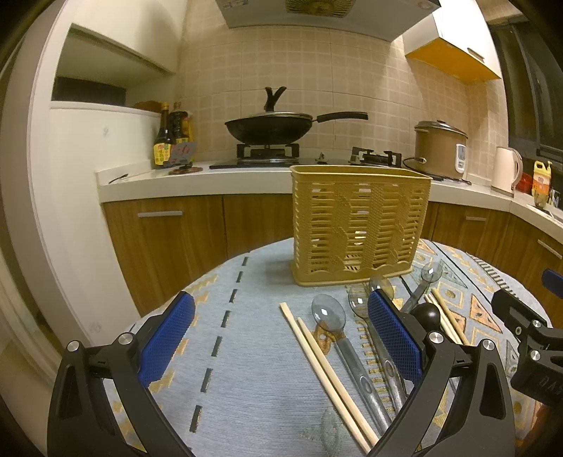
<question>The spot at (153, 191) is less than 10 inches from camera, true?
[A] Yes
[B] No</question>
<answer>[B] No</answer>
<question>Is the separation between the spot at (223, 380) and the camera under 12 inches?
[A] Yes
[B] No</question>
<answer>[A] Yes</answer>
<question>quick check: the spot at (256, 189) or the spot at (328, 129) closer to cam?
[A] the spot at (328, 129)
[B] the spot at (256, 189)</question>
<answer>[B] the spot at (256, 189)</answer>
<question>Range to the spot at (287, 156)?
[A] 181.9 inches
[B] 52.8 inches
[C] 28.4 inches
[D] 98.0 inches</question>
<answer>[C] 28.4 inches</answer>
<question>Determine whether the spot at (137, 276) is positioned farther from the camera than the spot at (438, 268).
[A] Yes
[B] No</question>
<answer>[A] Yes</answer>
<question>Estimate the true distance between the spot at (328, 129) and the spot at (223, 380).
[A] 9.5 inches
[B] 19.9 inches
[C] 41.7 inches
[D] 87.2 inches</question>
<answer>[C] 41.7 inches</answer>
